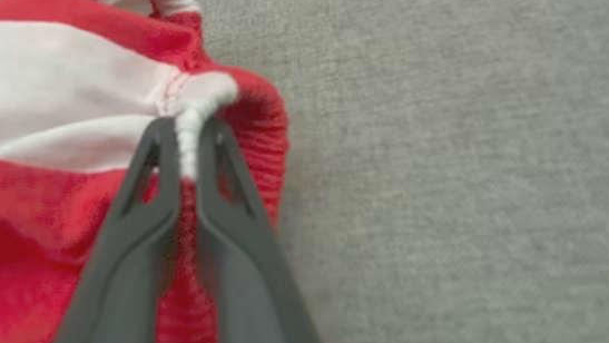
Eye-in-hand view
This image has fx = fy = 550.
Tell me which of the waistband near (196, 98) and the surface at (521, 182) is more distant from the lens. It would be the surface at (521, 182).
Quick one: depth of the surface at (388, 50)? Around 14.9 cm.
Estimate the camera's range to the surface at (257, 134). Around 11.4 cm.
please estimate depth for the surface at (313, 209) About 12.5 cm from the camera.
Compute the depth of the surface at (504, 35) in camera coordinates. 14.3 cm from the camera.
what is distance of the surface at (416, 110) to the camera About 13.5 cm.
If you measured straight from the surface at (504, 35) to the waistband near (196, 98) with a ruler, what would you get? Somewhere around 8.4 cm.
does the surface at (134, 51) sit further than 4 cm away from the lens
(yes/no) Yes.
